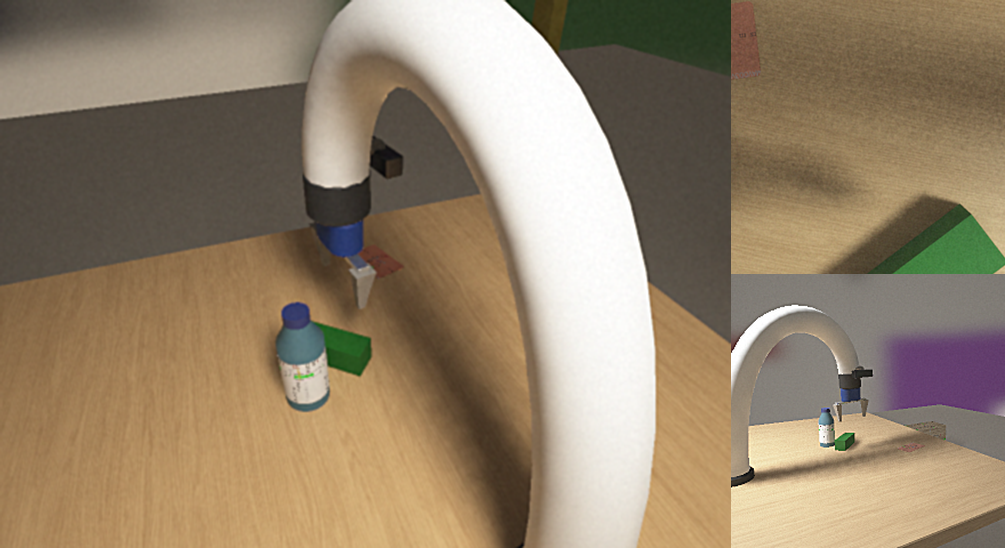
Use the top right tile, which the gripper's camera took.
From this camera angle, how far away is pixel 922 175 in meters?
0.232

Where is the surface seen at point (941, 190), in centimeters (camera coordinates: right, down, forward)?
(5.2, 3.8, 23.1)

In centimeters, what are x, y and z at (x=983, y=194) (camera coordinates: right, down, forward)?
(8.2, 4.0, 22.9)

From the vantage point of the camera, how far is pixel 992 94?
229 mm

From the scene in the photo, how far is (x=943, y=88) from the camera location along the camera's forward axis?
232 millimetres

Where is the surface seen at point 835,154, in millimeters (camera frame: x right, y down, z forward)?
(-23, 12, 237)

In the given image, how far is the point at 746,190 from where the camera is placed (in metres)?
0.242

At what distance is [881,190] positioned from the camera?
0.234 meters

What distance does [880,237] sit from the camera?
234mm

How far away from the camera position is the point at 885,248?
0.233 metres

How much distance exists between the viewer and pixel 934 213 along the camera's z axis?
0.758ft

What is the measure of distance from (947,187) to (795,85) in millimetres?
130

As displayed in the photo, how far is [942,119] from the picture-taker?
0.760 feet

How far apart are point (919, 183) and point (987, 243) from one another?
60mm
